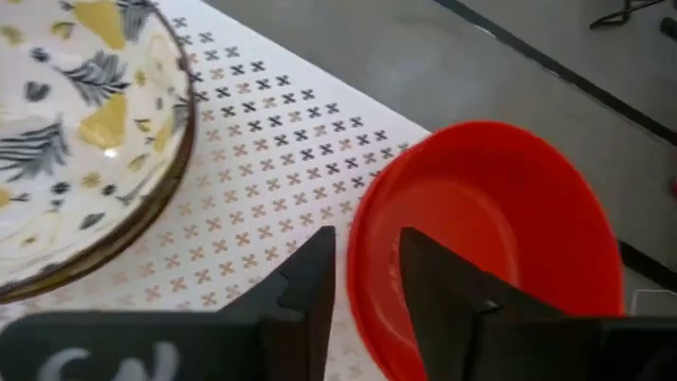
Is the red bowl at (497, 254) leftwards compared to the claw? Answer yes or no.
no

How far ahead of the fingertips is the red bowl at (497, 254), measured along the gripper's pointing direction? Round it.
8 cm ahead.

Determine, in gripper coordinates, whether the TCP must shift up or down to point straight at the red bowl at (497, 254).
Move the gripper down.

